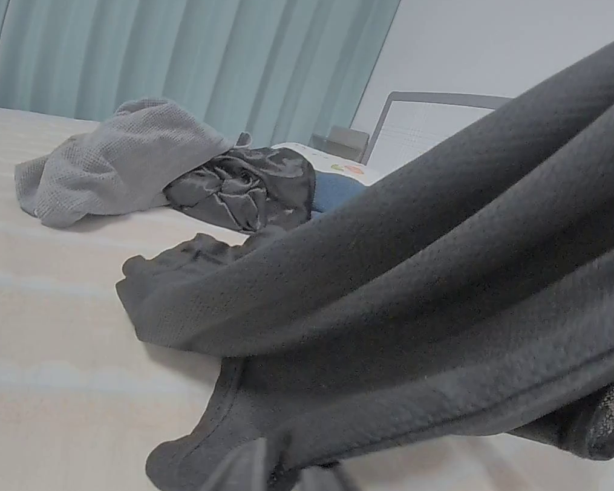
Q: Which is nearest the camera out of the surface at 196,76 and the surface at 29,416?
A: The surface at 29,416.
Q: Which is nearest the camera out of the surface at 393,98 and the surface at 176,216?
A: The surface at 176,216.
Q: Which is nearest the camera out of the surface at 161,278 and the surface at 293,108?
A: The surface at 161,278.
Q: What is the true 3D distance from the surface at 176,216 to the surface at 293,108?
A: 1.36 m.
